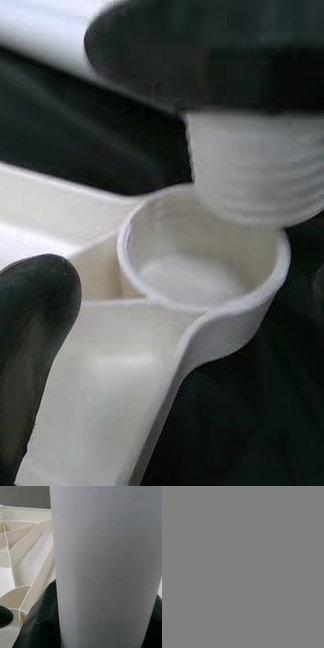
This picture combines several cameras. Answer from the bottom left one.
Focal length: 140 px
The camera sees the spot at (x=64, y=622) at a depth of 5.7 cm.
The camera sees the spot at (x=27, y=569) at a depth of 25.7 cm.
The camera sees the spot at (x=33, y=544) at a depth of 33.4 cm.
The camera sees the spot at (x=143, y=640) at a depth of 6.1 cm.
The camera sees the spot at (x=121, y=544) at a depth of 4.6 cm.
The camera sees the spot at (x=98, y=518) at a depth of 4.4 cm.
